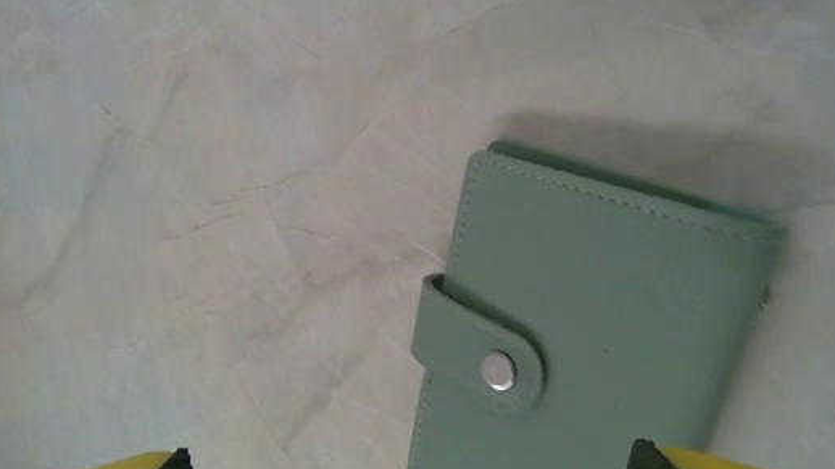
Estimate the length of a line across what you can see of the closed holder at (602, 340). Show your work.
Actual size ≈ 7.7 cm
Edge pixels: (416, 325), (708, 433)
Size in the image = √((708 − 416)² + (433 − 325)²) = 311 px
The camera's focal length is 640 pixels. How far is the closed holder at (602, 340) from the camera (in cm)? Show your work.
Distance from the camera = focal length × actual size ÷ size in the image = 640 × 7.7 ÷ 311 = 15.8 cm
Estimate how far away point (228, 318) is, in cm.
26.1
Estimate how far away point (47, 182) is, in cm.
35.2
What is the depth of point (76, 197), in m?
0.33
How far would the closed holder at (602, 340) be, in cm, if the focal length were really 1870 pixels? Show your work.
Distance from the camera = focal length × actual size ÷ size in the image = 1870 × 7.7 ÷ 311 = 46.3 cm
